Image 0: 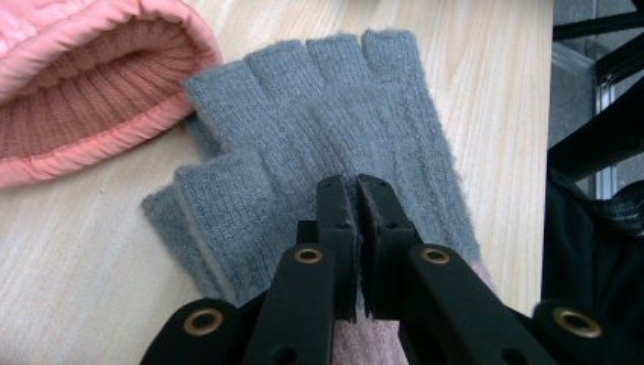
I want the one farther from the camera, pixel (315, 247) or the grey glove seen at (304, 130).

the grey glove seen at (304, 130)

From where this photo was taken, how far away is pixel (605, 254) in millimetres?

282 mm

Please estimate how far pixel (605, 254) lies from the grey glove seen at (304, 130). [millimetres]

306 mm

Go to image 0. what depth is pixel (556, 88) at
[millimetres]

1210 mm

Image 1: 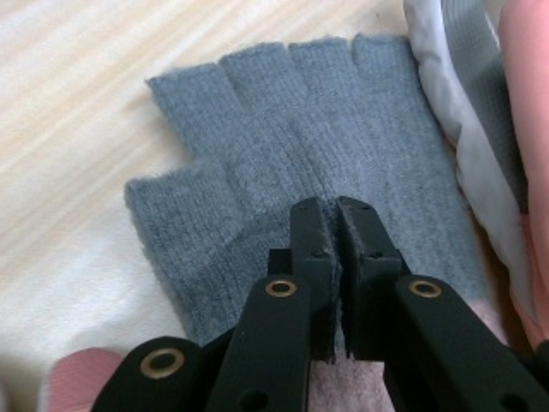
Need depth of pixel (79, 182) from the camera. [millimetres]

127 mm

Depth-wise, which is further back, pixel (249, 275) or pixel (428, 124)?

pixel (428, 124)

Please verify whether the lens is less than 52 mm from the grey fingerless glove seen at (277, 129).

no

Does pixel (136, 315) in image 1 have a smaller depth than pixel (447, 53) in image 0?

yes

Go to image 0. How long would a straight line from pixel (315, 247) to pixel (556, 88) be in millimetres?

1476 mm

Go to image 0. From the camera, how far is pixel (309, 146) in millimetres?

125 mm

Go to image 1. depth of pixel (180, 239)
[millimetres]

101 mm

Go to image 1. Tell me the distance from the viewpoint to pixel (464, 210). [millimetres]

119 mm

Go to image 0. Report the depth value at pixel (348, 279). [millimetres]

79 mm

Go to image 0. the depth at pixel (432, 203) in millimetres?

134 mm

